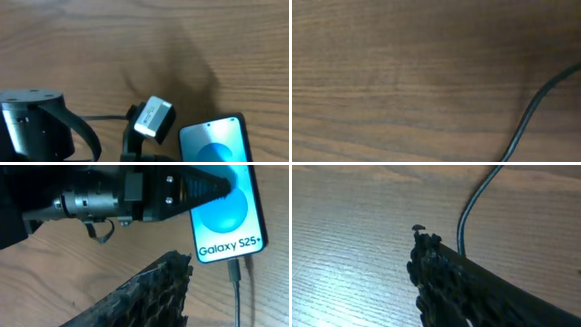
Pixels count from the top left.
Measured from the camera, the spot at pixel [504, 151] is 0.239 m away.
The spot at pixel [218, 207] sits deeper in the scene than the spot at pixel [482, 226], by 0.093 m.
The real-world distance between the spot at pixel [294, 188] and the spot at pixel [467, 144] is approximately 0.167 m.
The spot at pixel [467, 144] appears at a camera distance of 0.250 m.
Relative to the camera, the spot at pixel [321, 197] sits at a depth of 0.302 m.
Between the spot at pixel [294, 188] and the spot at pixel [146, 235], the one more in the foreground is the spot at pixel [294, 188].
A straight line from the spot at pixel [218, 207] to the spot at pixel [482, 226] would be 0.257 m long.
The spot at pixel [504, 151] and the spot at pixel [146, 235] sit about 0.422 m from each other.
